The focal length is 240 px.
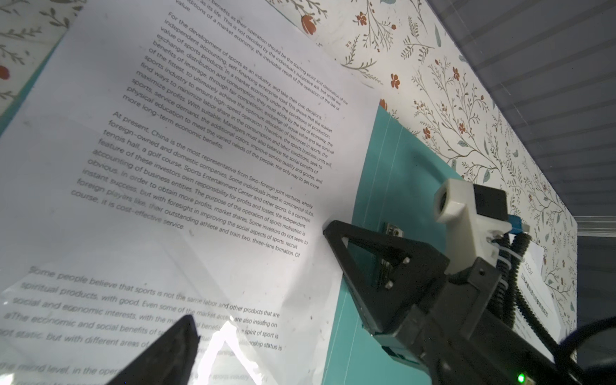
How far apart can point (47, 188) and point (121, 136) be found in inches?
1.58

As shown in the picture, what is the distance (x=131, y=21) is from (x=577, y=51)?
21.66 inches

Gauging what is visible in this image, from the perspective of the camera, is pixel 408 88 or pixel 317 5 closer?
pixel 317 5

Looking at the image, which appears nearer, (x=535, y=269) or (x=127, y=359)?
(x=127, y=359)

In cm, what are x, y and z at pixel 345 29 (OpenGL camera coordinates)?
(3.7, 15.3, -23.7)

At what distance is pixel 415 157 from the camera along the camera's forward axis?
0.910 ft

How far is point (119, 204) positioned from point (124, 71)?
0.241 ft

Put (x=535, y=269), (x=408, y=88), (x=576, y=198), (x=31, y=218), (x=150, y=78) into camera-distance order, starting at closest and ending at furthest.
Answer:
(x=31, y=218), (x=150, y=78), (x=408, y=88), (x=535, y=269), (x=576, y=198)

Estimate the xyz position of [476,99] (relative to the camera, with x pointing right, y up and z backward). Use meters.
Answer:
(0.269, 0.139, -0.376)

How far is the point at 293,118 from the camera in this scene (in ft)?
0.65

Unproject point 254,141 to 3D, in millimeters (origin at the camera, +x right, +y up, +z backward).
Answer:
(-40, 36, -177)

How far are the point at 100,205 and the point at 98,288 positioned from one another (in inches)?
1.62

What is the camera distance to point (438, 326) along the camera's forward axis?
0.274 feet

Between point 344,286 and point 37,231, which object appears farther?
point 344,286

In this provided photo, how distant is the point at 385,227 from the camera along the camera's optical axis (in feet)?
0.78

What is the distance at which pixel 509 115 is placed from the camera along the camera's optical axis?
1.555 ft

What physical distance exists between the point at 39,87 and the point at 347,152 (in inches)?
7.98

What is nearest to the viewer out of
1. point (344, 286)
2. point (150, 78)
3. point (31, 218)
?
point (31, 218)

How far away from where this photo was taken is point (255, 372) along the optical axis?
16.3 cm

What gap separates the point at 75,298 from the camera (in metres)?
0.12

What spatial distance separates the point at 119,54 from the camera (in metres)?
0.14

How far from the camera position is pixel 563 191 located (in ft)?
1.96

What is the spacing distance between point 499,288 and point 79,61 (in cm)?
28.8
